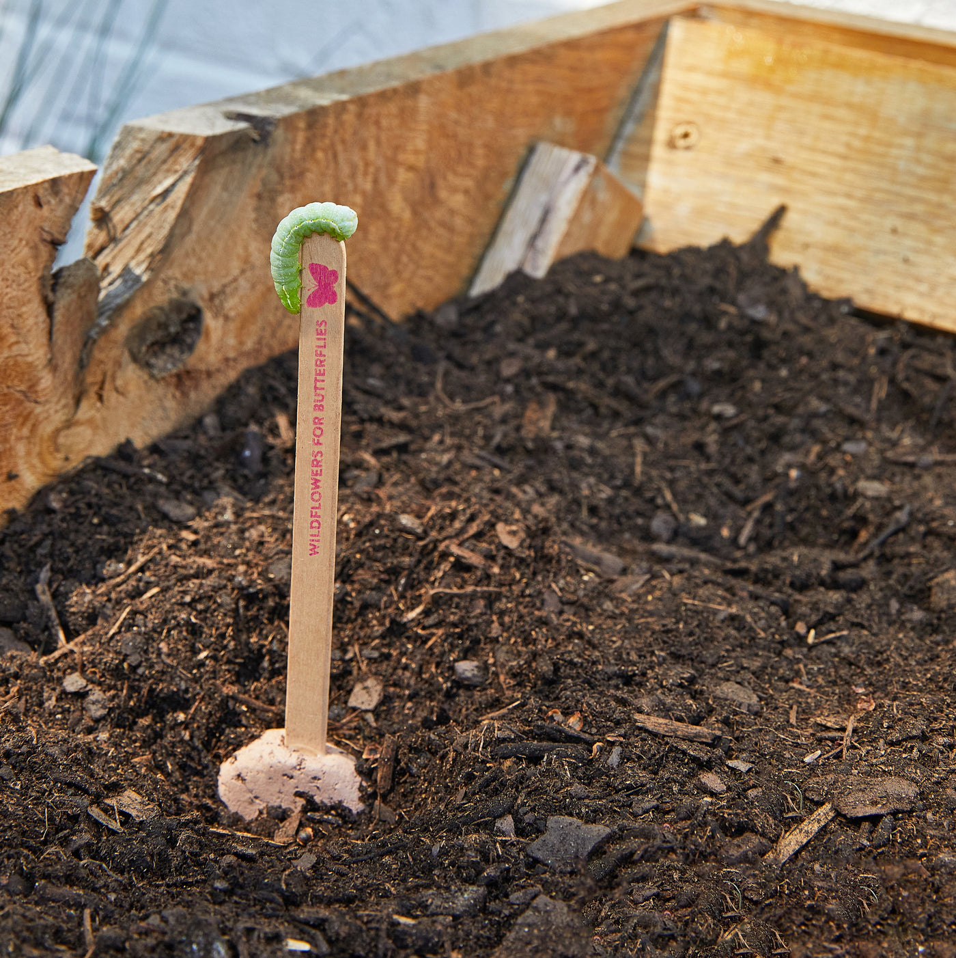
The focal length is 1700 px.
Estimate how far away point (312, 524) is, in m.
0.329
